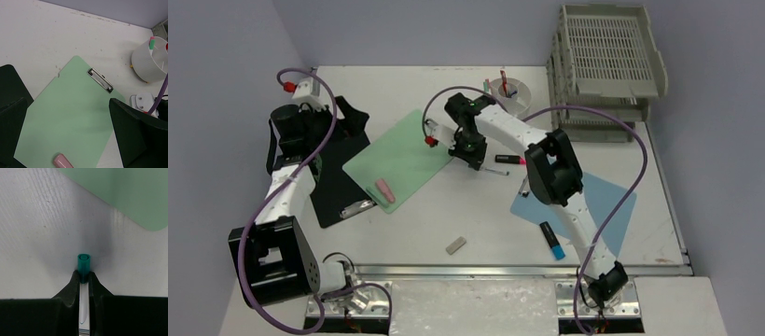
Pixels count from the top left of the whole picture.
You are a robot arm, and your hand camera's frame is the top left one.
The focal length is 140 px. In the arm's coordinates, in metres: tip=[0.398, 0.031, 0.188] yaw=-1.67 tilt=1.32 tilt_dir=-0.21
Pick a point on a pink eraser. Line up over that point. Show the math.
Pink eraser: pixel (61, 161)
Going straight down, the gripper lands at: (38, 123)
Gap right in the picture: about 0.055 m
Gap up in the picture: about -0.078 m
Picture right, in the arm's axes = (cos(yaw), sin(yaw)) = (cos(-1.67), sin(-1.67)) = (-0.099, -0.995)
Picture up, in the arm's axes = (-sin(yaw), cos(yaw)) = (0.995, -0.099)
Move = gap right * picture right + gap up * picture up = 0.055 * (-0.099, -0.995) + (-0.078) * (0.995, -0.099) = (-0.083, -0.047) m
New position = tip + move = (0.398, 0.031) + (-0.083, -0.047) = (0.315, -0.016) m
Length of the move = sqrt((-0.083)^2 + (-0.047)^2) = 0.095 m
Lined up to begin with (within 0.02 m)? 0.095 >= 0.02, so no
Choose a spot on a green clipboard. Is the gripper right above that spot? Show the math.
Green clipboard: pixel (75, 115)
Going straight down, the gripper lands at: (38, 123)
Gap right in the picture: about 0.094 m
Gap up in the picture: about 0.025 m
Picture right, in the arm's axes = (cos(yaw), sin(yaw)) = (cos(-1.67), sin(-1.67)) = (-0.099, -0.995)
Picture up, in the arm's axes = (-sin(yaw), cos(yaw)) = (0.995, -0.099)
Move = gap right * picture right + gap up * picture up = 0.094 * (-0.099, -0.995) + 0.025 * (0.995, -0.099) = (0.016, -0.096) m
New position = tip + move = (0.398, 0.031) + (0.016, -0.096) = (0.414, -0.065) m
Length of the move = sqrt(0.016^2 + (-0.096)^2) = 0.097 m
Lined up (within 0.02 m)? 0.097 >= 0.02, so no
